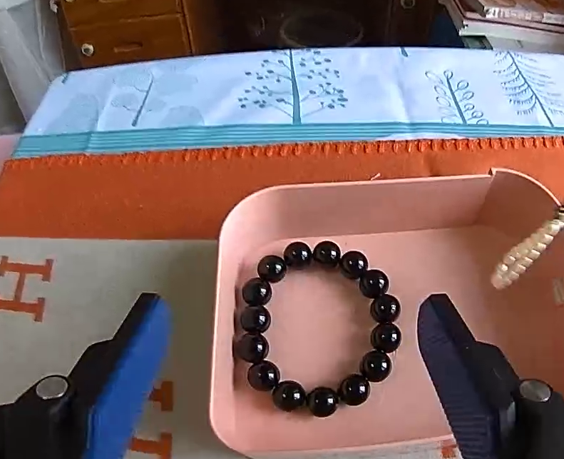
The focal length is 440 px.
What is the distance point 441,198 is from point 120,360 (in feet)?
0.632

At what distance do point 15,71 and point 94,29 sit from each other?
9.75 inches

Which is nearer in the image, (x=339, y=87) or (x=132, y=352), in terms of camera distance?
(x=132, y=352)

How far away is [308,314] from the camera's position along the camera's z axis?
0.741 ft

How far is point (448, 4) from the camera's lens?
728mm

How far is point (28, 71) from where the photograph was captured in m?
0.986

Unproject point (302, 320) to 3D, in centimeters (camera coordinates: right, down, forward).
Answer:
(1.1, 4.7, 22.4)

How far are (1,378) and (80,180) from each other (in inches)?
5.94

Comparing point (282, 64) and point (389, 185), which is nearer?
point (389, 185)

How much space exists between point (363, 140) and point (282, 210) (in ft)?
0.332

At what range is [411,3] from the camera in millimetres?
884

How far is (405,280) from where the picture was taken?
0.233 meters

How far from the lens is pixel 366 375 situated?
0.647ft

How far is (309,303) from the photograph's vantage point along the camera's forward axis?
229mm

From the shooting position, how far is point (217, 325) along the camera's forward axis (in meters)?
0.181

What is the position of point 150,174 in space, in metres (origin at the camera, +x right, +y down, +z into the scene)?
(-0.091, -0.037, 0.292)

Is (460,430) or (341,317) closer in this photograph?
(460,430)
